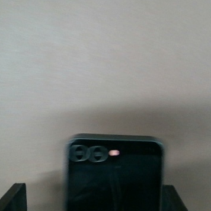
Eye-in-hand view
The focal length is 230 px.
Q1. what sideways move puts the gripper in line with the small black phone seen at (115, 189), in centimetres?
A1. 1.5 centimetres to the right

